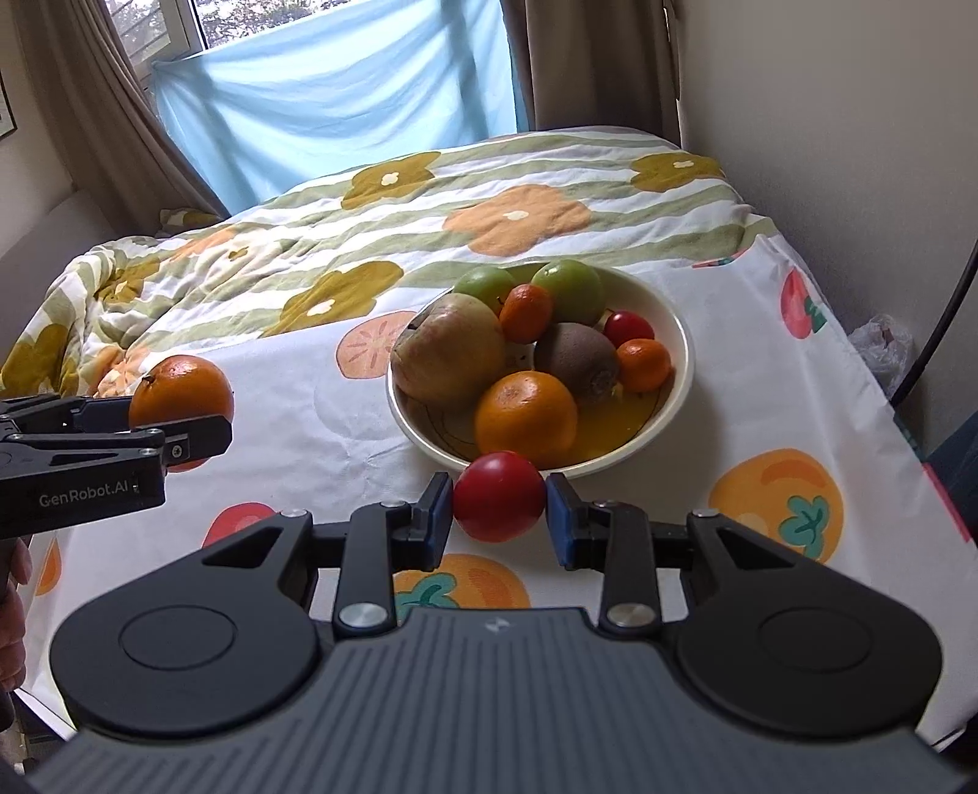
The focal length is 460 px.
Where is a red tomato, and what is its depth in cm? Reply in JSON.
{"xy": [500, 504], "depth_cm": 13.2}
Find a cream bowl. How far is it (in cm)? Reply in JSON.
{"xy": [676, 391], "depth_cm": 24.9}
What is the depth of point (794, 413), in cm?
25.4
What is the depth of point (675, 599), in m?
0.18
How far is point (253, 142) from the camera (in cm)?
135.2
